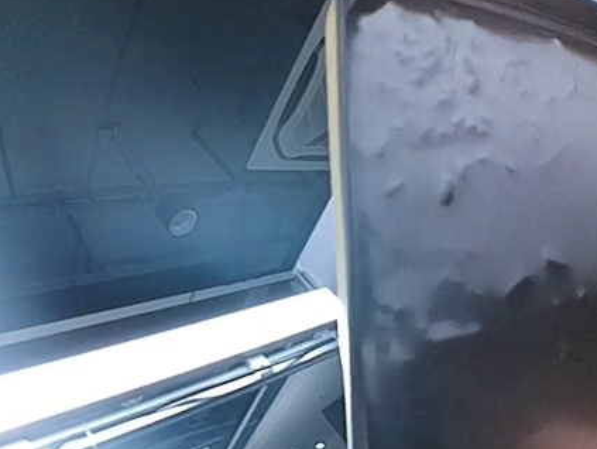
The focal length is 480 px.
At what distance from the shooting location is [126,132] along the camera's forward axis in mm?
2435

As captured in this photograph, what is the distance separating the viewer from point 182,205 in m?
2.62

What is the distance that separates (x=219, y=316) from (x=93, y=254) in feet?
7.30

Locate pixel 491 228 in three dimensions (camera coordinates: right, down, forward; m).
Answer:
(0.064, 0.001, 0.150)

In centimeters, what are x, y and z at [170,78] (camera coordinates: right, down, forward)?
(-68.9, -76.9, 240.7)

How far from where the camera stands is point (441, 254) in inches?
5.68

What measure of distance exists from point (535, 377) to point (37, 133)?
97.48 inches

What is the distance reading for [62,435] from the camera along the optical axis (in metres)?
0.43

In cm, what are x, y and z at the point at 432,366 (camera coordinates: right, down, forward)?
(3.8, 4.1, 13.0)

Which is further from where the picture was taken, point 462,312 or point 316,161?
point 316,161

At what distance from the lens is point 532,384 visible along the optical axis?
0.14m

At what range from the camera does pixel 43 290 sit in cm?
246.4

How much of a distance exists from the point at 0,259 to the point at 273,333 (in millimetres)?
2190

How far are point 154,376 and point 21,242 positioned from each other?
7.141ft

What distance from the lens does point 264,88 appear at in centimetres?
270.5

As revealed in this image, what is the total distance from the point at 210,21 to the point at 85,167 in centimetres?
99.4

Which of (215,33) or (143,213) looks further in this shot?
(143,213)

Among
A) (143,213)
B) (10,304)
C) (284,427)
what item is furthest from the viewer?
(284,427)

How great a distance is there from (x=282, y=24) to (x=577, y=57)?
2.60 m

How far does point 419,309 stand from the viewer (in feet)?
0.45

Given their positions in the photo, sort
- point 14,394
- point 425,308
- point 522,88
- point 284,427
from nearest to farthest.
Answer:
point 425,308
point 522,88
point 14,394
point 284,427

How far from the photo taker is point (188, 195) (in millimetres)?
2681

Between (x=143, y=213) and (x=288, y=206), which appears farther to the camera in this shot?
(x=288, y=206)
